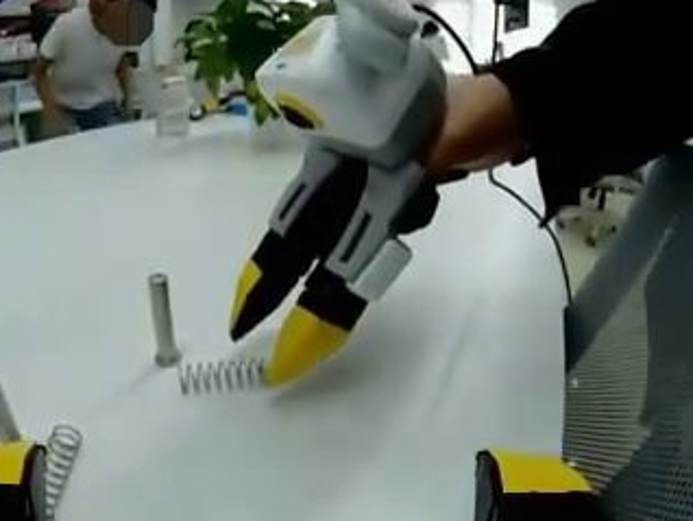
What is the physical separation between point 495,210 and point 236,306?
431mm

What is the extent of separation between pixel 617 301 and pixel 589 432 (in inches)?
4.53

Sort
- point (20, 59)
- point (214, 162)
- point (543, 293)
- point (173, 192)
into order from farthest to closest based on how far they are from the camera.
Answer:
1. point (20, 59)
2. point (214, 162)
3. point (173, 192)
4. point (543, 293)

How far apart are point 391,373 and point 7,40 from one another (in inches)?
219.67

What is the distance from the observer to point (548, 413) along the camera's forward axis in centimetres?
24.2

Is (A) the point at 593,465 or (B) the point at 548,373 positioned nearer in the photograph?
(A) the point at 593,465

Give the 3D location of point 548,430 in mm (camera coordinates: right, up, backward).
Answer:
(115, -94, -228)

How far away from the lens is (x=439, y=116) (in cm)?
22.0

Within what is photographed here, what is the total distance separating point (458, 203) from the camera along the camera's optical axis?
60.6 cm

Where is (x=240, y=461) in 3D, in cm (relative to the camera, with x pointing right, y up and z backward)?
(-4.7, -9.6, -20.0)

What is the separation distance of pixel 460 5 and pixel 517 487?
5694 millimetres

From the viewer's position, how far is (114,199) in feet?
1.825

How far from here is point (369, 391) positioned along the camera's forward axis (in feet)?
0.841

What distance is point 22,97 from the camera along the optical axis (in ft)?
8.150

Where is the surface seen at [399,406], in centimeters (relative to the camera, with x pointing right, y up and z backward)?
(3.1, -8.0, -24.6)

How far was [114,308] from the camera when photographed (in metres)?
0.312

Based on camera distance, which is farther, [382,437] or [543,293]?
[543,293]

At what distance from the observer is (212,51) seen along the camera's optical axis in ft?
2.664

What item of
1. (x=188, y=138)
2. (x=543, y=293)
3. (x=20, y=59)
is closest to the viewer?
(x=543, y=293)

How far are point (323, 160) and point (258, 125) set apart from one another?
66.2cm

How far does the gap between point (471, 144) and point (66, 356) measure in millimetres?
273

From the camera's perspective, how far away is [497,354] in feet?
0.974
